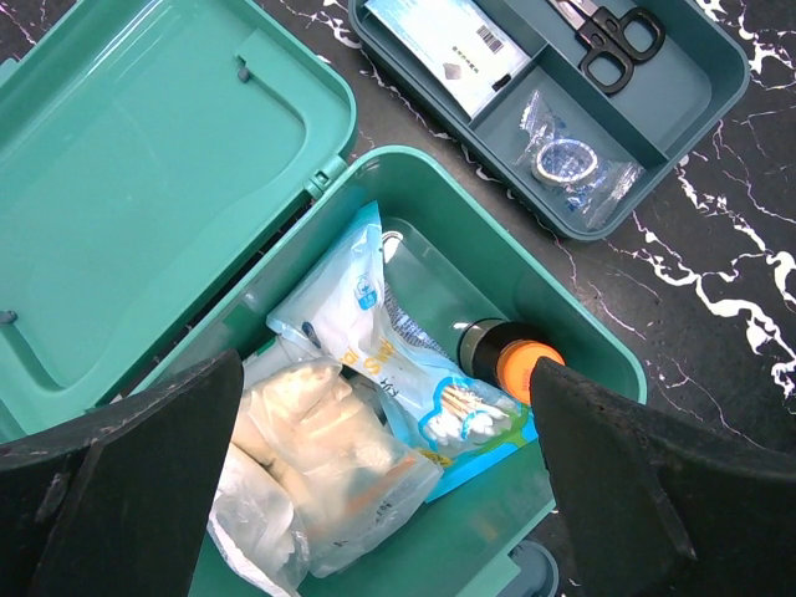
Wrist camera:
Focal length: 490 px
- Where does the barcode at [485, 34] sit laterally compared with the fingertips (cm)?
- Probably 6.3cm right.
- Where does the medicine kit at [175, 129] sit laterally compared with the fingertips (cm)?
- Probably 10.5cm left.
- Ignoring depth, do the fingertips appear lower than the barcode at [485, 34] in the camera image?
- Yes.
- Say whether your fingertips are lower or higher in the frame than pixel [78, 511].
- The fingertips are higher in the frame.
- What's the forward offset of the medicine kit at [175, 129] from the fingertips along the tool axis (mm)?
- Approx. 138mm.
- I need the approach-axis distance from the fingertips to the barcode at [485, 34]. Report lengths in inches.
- That'd be 10.0in.
